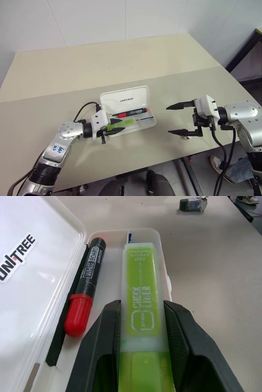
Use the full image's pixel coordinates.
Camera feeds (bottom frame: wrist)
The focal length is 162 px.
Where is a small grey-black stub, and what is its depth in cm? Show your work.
Position in the image: (193, 202)
Opposite edges: (179, 204), (206, 204)
Span in pixels = 206 − 179 = 27 px
Physical span ≈ 4.1 cm
Depth = focal length × physical span ÷ span in pixels = 162 × 4.1 ÷ 27 = 24.6 cm
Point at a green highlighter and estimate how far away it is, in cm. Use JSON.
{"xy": [141, 306], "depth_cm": 8.8}
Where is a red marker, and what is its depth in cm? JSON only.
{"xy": [83, 306], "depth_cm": 12.5}
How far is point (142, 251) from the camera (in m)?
0.109
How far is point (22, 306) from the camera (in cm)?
10.9
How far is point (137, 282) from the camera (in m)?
0.096
